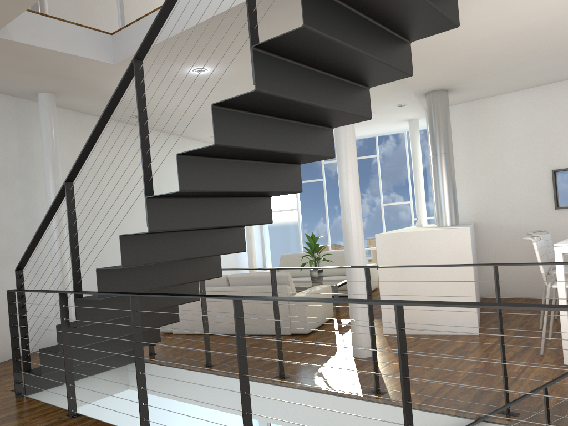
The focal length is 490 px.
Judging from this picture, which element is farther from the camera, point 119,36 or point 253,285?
point 253,285

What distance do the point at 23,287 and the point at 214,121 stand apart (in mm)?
2085

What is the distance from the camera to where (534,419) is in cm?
224

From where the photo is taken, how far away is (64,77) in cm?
421

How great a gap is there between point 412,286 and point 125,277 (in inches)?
91.5

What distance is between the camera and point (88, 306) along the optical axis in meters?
2.85

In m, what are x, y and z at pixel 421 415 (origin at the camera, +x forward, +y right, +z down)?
(2.50, 0.70, 0.96)

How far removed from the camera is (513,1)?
9.69ft

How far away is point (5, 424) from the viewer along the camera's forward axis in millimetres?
2748

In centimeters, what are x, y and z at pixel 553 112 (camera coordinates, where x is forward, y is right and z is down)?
(502, 275, -115)

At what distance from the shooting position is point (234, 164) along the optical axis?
2.46 metres

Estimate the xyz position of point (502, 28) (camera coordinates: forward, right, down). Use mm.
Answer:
(3363, 1497, -1353)

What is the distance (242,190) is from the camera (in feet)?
8.17

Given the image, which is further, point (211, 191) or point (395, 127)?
point (395, 127)

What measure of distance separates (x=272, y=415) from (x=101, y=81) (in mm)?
3211

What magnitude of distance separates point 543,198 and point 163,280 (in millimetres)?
4081

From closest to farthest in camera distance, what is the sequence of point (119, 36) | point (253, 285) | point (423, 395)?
point (423, 395) → point (119, 36) → point (253, 285)

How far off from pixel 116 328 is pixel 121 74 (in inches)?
88.4

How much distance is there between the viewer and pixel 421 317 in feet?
13.1

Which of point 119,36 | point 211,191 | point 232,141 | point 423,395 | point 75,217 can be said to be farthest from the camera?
point 119,36

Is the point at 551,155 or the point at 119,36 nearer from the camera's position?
the point at 119,36

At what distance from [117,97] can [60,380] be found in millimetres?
2094

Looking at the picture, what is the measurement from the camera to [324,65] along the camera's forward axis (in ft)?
7.10
